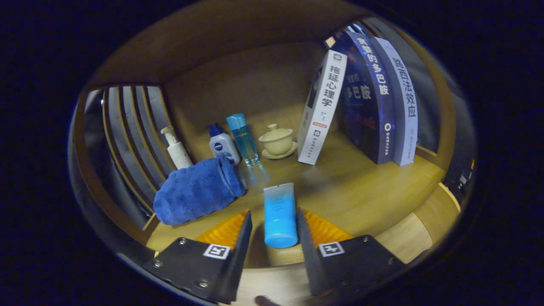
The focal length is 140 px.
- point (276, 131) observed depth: 31.0 cm
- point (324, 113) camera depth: 21.1 cm
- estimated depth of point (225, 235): 9.0 cm
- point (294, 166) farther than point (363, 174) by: 8.5 cm
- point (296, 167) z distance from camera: 26.9 cm
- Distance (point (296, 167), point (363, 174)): 12.7 cm
